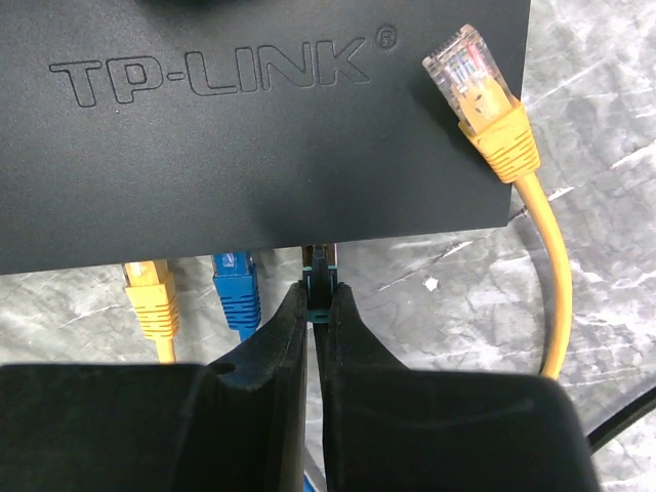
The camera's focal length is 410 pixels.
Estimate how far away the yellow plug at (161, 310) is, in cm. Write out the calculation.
Actual size ~ 1.3 cm
Edges: (137, 314), (176, 309)
Apparent size = sqrt((176 - 137)**2 + (314 - 309)**2) = 39 px
Distance = focal length * actual size / apparent size = 410 * 1.3 / 39 = 13.7 cm
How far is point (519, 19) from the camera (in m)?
0.098
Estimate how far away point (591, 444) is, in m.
0.189
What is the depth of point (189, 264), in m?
0.149
